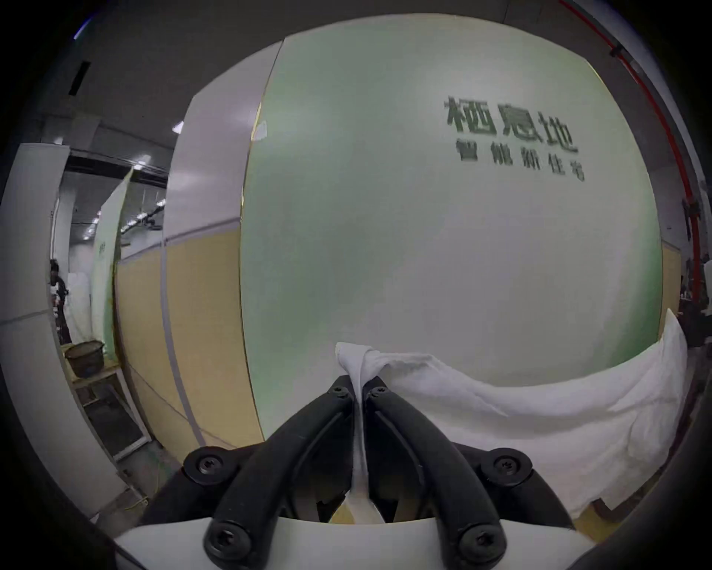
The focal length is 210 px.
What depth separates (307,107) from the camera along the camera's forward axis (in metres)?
0.344

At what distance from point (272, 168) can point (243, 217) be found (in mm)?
117

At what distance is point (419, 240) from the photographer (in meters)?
0.310

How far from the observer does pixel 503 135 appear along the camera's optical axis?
0.258 m

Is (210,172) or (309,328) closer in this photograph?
(309,328)

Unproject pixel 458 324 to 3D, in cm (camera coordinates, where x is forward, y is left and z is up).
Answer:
(30.2, -15.9, -6.1)

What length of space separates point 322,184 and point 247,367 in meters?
0.411

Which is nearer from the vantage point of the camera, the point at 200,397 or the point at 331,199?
the point at 331,199

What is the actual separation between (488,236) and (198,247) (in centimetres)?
62.4

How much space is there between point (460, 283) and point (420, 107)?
332mm

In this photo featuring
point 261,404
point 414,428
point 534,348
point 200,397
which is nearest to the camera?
point 414,428

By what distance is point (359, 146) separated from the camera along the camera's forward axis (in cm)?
32.4

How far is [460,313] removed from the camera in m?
0.301

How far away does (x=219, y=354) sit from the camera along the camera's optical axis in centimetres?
43.2

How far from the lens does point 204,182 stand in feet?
1.431

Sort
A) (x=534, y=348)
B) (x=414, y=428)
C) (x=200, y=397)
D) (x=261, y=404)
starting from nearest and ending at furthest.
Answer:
(x=414, y=428) < (x=534, y=348) < (x=261, y=404) < (x=200, y=397)

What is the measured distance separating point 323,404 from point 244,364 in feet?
1.394

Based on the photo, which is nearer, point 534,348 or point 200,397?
point 534,348

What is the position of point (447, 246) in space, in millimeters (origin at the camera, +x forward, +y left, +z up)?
(301, -138, 61)

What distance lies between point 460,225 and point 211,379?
2.217ft

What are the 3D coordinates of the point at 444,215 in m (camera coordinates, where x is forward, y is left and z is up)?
(0.299, -0.137, 0.110)

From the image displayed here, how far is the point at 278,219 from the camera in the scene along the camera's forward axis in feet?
1.204

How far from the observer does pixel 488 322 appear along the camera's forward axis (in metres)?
0.290
